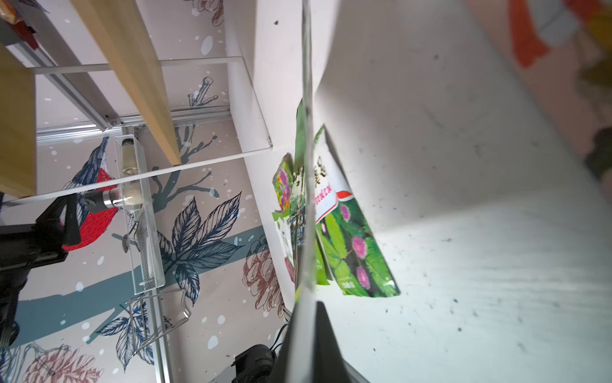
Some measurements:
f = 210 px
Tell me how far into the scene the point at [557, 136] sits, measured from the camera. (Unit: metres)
About 0.069 metres.
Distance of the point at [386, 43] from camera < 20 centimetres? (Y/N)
Y.
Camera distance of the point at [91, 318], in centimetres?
About 61.6 centimetres.
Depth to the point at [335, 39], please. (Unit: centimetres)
About 15.9 centimetres.
